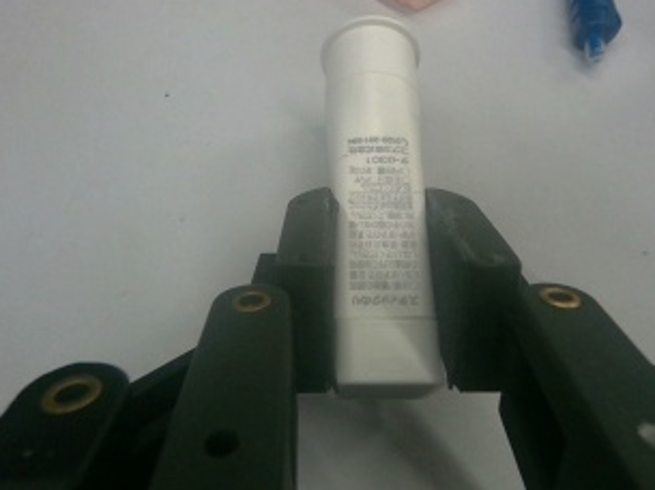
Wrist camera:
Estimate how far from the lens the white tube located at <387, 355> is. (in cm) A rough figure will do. approximately 8 centimetres
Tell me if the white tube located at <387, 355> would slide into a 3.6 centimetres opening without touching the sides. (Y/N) Y
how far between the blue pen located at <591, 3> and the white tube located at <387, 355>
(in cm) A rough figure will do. approximately 15 centimetres
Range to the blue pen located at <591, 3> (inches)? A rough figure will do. approximately 6 inches
